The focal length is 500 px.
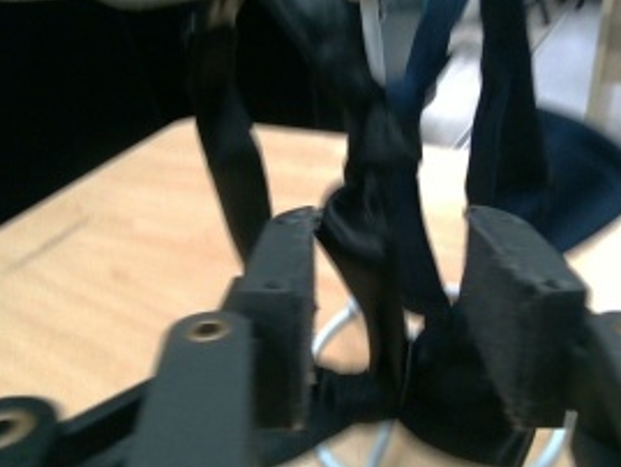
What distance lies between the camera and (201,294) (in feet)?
1.137

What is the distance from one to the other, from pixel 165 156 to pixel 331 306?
31.3 cm

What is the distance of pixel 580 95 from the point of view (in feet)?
6.492

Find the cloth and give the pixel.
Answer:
(388, 234)

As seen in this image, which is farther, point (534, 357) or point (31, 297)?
point (31, 297)

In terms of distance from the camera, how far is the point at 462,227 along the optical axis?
35.4cm

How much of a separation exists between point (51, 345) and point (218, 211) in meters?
0.159

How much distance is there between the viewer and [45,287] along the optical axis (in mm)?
388

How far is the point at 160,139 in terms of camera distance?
585 millimetres

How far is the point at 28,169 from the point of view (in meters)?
1.124

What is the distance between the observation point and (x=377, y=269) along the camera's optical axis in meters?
0.115

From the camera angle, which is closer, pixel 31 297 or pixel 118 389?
pixel 118 389

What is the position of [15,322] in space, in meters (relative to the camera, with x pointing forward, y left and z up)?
(0.361, 0.202, -0.061)

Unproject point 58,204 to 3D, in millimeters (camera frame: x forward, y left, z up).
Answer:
(495, 238, 28)

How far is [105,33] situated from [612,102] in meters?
1.325

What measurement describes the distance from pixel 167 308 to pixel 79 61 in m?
1.041

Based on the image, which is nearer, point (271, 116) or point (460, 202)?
point (460, 202)

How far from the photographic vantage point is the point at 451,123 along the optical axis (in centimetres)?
193.3
